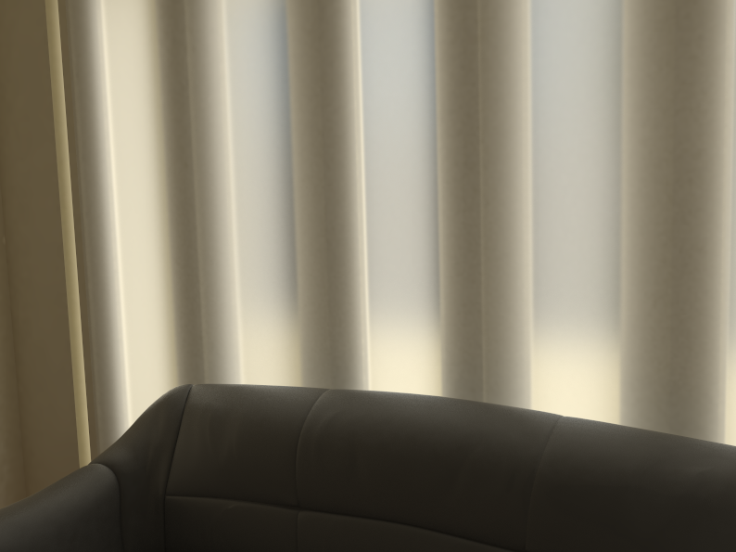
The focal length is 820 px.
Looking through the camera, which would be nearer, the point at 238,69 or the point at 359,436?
the point at 359,436

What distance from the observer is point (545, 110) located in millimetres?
2304

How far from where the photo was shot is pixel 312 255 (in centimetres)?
275

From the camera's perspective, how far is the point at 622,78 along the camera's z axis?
7.19 feet

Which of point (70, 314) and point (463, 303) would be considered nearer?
point (463, 303)

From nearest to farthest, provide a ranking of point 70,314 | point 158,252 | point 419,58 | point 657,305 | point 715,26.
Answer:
1. point 715,26
2. point 657,305
3. point 419,58
4. point 158,252
5. point 70,314

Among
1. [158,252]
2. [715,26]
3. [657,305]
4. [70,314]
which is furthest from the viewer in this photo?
[70,314]

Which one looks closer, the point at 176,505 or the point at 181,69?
the point at 176,505

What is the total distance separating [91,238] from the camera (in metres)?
3.25

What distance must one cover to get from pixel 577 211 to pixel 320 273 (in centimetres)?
89

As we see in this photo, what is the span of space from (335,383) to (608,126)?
122 cm

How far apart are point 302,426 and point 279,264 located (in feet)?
2.09

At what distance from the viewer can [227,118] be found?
2.85 meters

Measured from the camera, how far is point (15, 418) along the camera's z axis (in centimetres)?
360

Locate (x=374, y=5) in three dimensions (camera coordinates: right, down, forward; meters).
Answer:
(0.02, -0.83, 2.52)

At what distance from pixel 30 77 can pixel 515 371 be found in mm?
2273

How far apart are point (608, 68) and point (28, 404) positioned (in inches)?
108

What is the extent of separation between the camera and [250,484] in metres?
2.45

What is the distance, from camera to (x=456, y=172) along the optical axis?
2.46m

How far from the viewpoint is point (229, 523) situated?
8.12 ft

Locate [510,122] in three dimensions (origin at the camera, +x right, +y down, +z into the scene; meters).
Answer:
(0.41, -0.44, 2.36)

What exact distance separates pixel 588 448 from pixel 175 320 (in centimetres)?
166

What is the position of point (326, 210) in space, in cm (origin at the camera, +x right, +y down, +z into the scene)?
(-13, -22, 270)
